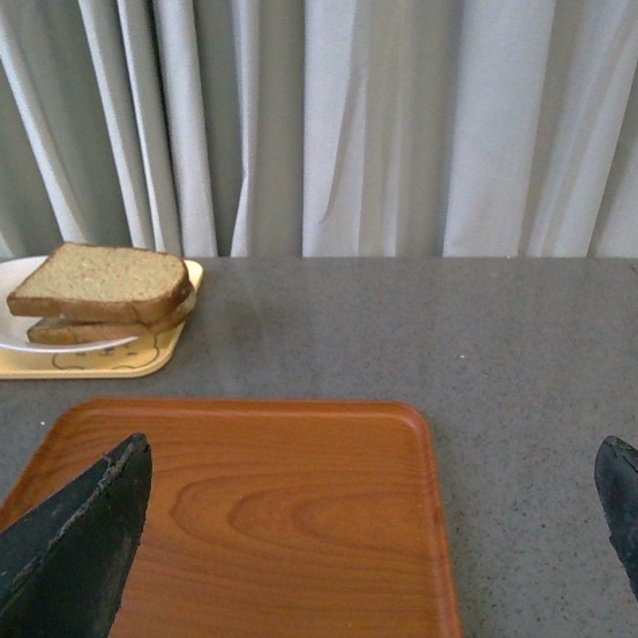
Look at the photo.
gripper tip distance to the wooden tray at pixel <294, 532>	0.287 m
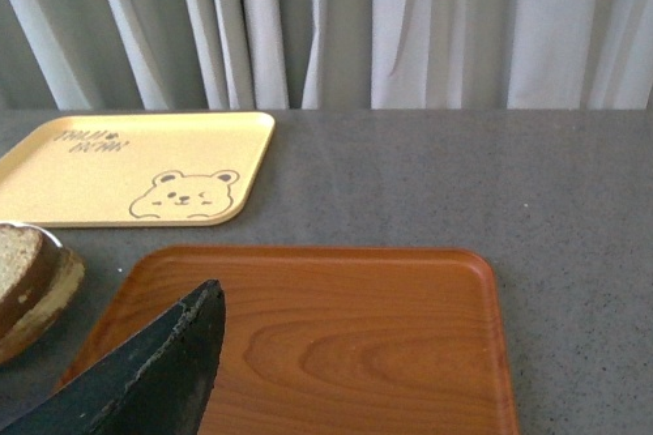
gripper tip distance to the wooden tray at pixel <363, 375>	0.286 m
